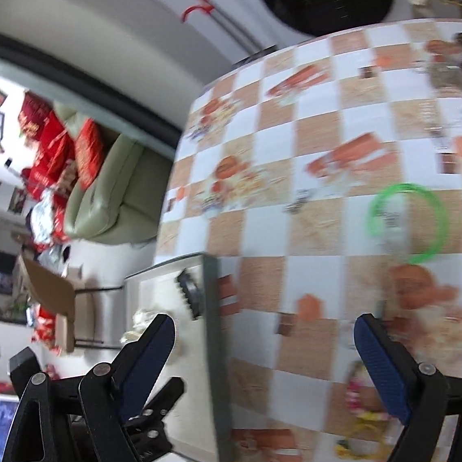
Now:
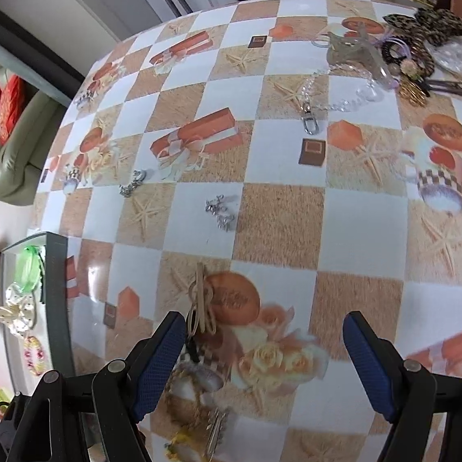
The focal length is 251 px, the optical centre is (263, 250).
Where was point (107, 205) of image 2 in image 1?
[269, 224]
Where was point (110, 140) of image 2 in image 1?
[253, 166]
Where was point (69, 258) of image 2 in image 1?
[223, 277]
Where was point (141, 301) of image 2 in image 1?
[325, 305]
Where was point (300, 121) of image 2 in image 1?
[429, 139]
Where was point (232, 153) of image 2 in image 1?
[390, 169]
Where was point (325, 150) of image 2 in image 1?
[455, 160]
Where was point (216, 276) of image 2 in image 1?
[398, 270]
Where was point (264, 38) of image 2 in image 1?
[371, 68]
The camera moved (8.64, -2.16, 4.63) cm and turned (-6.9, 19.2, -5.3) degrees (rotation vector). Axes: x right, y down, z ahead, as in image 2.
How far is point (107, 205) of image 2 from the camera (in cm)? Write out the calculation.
Same point in image 1: (269, 224)
Lens distortion: too large to triangulate
Depth ≈ 23.7 cm
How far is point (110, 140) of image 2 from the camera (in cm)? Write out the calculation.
Same point in image 1: (253, 166)
Lens distortion: too large to triangulate
Depth ≈ 25.4 cm
